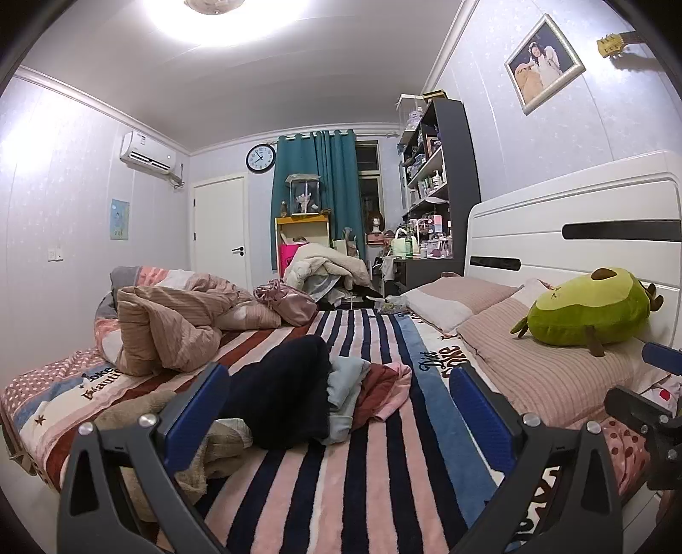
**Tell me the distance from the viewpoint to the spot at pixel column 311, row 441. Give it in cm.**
Approx. 42 centimeters

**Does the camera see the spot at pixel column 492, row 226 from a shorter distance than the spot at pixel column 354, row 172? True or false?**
True

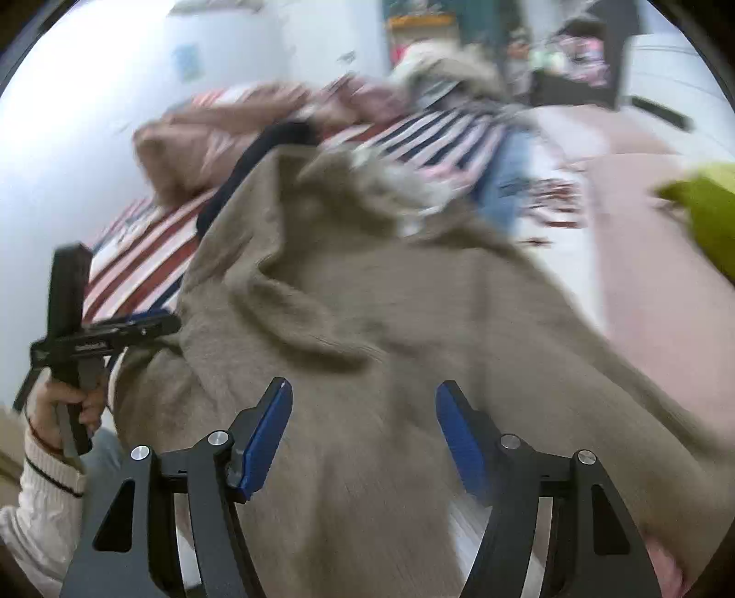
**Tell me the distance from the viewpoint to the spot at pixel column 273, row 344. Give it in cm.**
Approx. 25 centimeters

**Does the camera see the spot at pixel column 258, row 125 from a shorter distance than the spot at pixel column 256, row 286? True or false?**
False

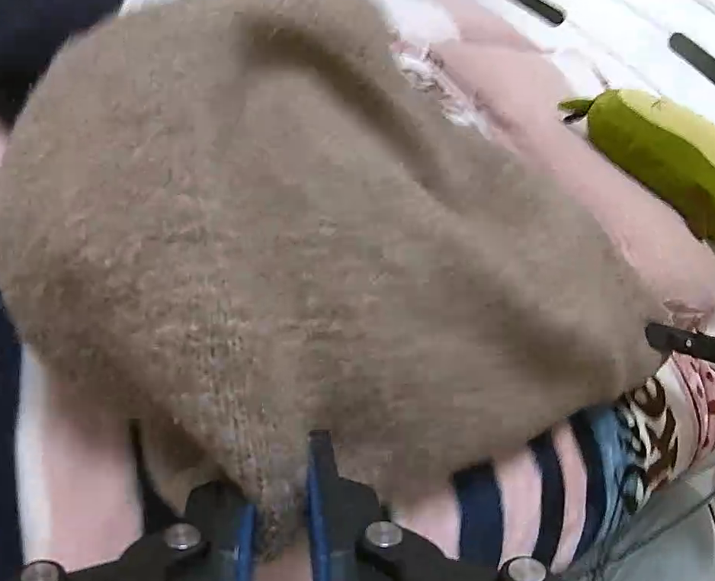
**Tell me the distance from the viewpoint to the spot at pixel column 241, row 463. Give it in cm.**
Approx. 9 centimeters

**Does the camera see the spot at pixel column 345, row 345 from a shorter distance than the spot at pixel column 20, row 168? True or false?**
False

